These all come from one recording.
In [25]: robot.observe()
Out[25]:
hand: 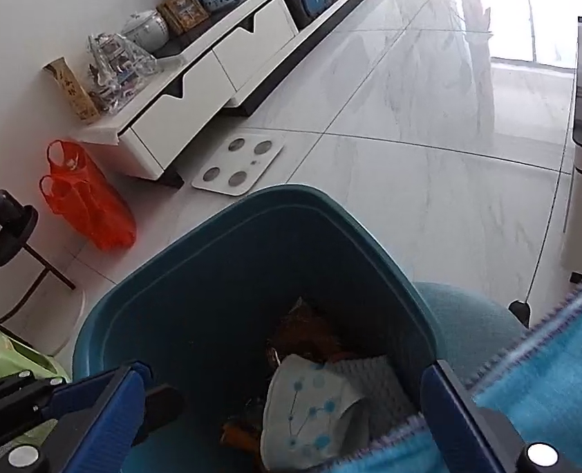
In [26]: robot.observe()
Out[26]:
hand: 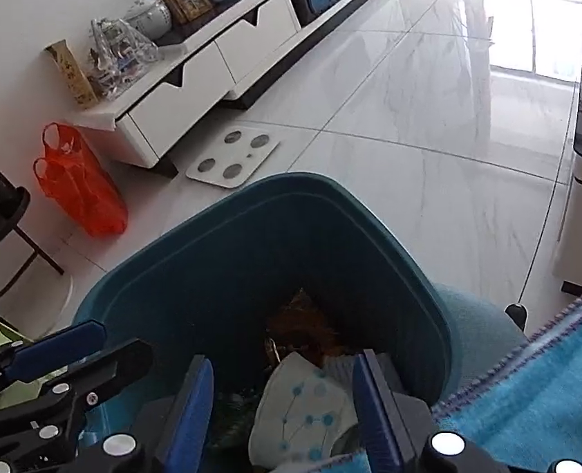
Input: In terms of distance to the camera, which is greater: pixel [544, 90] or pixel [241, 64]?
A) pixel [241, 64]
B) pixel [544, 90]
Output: A
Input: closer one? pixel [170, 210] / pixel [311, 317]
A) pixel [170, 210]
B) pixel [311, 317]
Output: B
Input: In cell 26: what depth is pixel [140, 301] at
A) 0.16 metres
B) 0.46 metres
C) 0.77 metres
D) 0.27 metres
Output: D
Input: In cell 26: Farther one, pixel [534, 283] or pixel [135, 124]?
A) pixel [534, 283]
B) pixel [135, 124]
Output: B
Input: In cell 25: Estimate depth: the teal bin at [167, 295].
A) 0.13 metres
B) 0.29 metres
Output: B
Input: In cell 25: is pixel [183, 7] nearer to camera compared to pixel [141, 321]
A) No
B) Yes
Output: A
